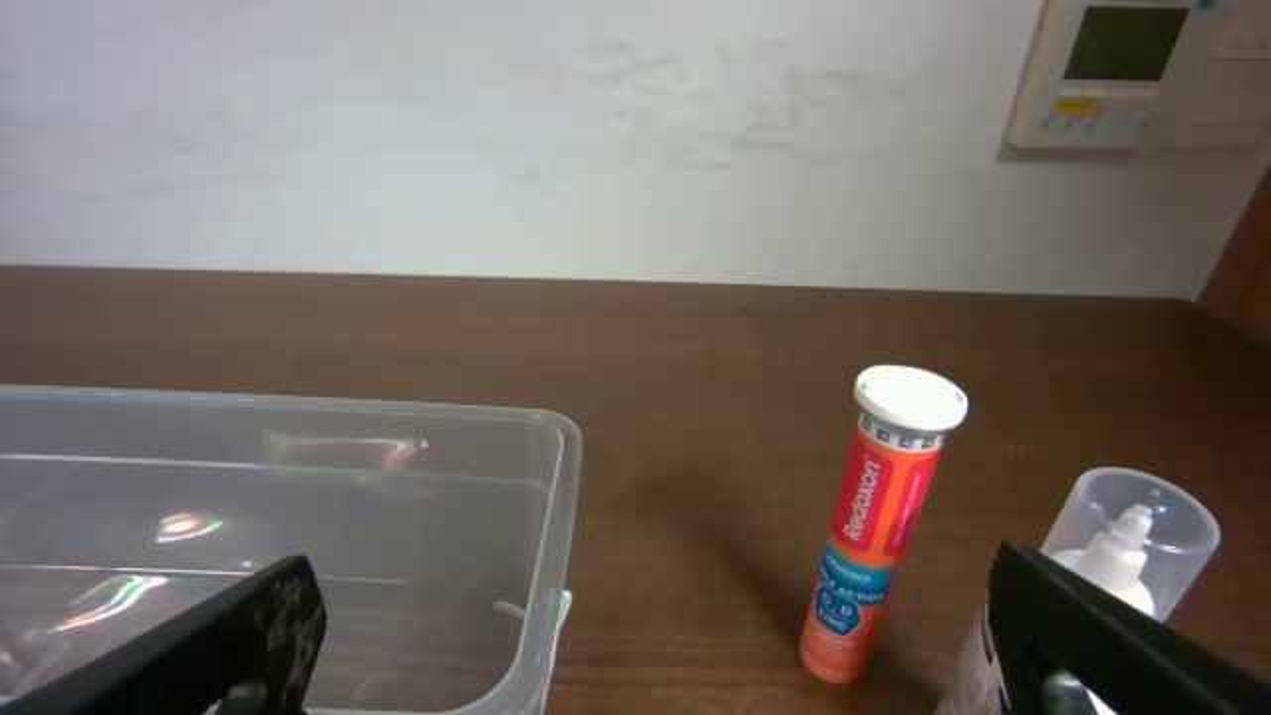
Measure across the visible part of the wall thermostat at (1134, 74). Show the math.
Physical size ≈ 14.1 cm
Edge pixels: (1025, 74), (1196, 74)
Apparent size = 1196 - 1025 = 171 px
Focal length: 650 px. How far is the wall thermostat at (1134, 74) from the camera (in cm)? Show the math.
Distance = focal length * physical size / apparent size = 650 * 14.1 / 171 = 53.6 cm
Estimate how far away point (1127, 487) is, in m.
0.172
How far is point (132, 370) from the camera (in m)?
0.462
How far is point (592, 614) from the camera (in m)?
0.294
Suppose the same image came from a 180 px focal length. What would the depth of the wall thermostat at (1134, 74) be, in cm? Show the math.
Distance = focal length * physical size / apparent size = 180 * 14.1 / 171 = 14.8 cm
